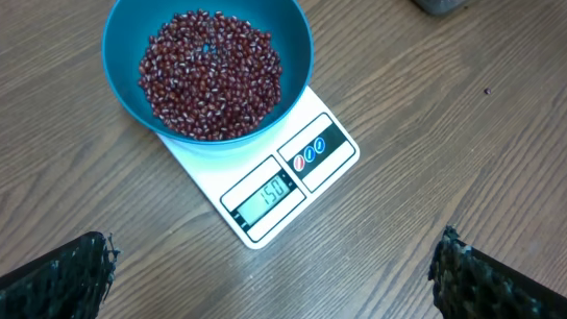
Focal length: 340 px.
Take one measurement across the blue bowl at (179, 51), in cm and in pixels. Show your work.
Physical size ≈ 16.6 cm
Opposite edges: (102, 51), (313, 51)
Size in pixels = 313 - 102 = 211 px
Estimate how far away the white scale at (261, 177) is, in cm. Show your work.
Physical size ≈ 15.2 cm
Opposite edges: (205, 195), (323, 102)
Size in pixels = sqrt((323 - 205)^2 + (195 - 102)^2) = 150 px
Depth = focal length * physical size / size in pixels = 340 * 15.2 / 150 = 34.5 cm
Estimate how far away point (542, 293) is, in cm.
6.3
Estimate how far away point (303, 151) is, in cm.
34.3
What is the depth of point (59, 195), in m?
0.318
